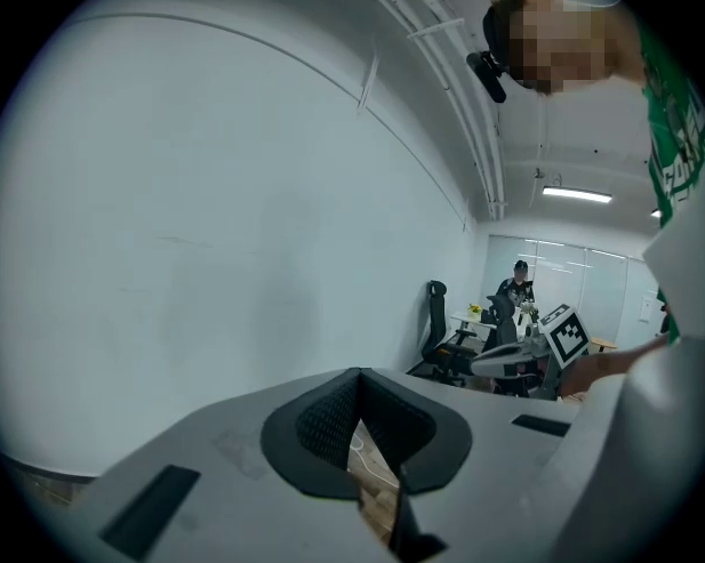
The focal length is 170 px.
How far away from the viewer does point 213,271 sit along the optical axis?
487 millimetres

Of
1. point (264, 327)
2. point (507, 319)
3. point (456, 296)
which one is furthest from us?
point (456, 296)

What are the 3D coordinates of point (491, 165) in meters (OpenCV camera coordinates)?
(1.841, -1.569, 1.667)

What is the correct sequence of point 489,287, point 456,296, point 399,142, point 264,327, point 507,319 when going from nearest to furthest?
point 264,327 < point 507,319 < point 399,142 < point 456,296 < point 489,287

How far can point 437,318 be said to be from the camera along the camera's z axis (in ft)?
5.08

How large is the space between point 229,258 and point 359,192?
0.70m

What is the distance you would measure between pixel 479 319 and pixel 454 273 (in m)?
0.80

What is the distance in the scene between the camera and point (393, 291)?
4.062 feet

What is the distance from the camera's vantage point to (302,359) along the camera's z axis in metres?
0.79

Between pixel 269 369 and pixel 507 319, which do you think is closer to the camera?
pixel 269 369

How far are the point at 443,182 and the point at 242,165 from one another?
1945 mm

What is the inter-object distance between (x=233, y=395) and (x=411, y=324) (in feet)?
4.82

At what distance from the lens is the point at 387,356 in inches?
53.50

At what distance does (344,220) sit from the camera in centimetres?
83.4

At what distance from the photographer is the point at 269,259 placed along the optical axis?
2.032 ft

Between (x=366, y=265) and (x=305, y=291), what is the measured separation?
40.0cm

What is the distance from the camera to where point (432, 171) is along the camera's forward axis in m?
1.42

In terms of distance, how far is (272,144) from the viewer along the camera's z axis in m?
0.53

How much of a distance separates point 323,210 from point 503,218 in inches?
159.53

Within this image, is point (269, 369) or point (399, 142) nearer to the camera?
point (269, 369)

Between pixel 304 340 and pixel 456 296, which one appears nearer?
pixel 304 340

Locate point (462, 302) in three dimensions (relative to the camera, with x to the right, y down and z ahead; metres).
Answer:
(2.122, 0.391, 2.994)

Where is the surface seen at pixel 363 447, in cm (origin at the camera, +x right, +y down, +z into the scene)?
(7.3, 109.7, 87.0)
